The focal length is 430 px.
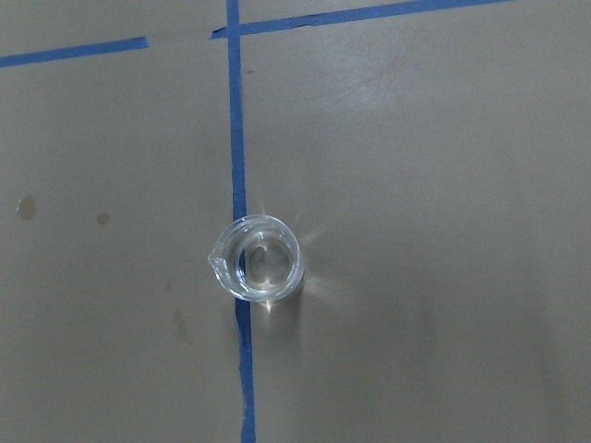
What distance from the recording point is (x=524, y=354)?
0.276m

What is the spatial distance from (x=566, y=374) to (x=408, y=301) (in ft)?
0.352

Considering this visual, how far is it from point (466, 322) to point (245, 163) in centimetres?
19.1

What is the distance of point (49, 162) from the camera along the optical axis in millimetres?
336

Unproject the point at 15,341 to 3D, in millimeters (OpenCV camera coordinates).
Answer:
(-207, 89, 312)

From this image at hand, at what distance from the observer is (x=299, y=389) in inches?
11.25

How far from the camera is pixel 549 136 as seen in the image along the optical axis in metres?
0.300

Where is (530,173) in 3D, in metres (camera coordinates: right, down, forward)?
(0.163, -0.032, 0.297)

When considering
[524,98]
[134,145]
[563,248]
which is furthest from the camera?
[134,145]

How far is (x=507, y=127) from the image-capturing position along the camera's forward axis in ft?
0.999

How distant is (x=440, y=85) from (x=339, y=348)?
0.668ft

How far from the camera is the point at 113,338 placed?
30.5 cm

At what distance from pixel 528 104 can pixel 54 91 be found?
1.204 feet

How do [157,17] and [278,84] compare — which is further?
[157,17]

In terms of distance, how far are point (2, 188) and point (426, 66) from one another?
34.2cm

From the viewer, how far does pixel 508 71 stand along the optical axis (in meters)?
0.312

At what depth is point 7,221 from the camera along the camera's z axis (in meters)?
0.330

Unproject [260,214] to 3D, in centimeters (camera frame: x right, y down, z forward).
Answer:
(-2.6, -0.4, 31.0)

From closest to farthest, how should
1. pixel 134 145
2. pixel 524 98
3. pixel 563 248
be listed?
pixel 563 248
pixel 524 98
pixel 134 145

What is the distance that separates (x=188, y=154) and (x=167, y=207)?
0.043 metres

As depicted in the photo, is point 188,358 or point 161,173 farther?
point 161,173

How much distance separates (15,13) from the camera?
1.204 ft

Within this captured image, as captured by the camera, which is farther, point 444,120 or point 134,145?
point 134,145
